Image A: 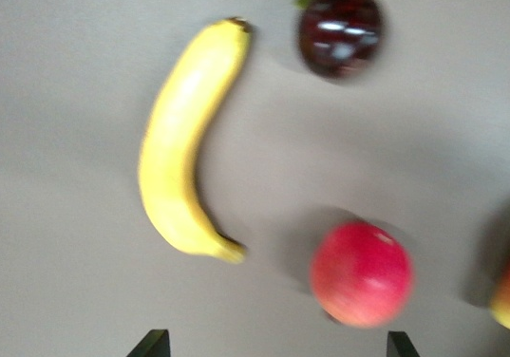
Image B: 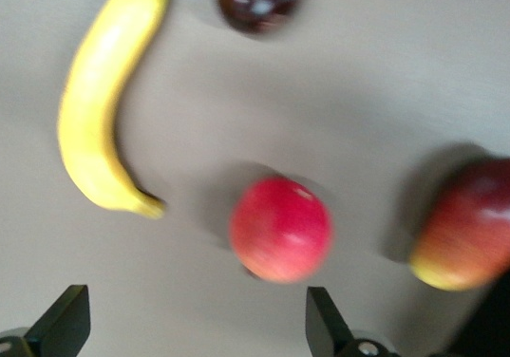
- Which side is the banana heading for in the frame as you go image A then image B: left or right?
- Left.
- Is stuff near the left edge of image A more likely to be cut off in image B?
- Yes.
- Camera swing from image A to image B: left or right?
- Right.
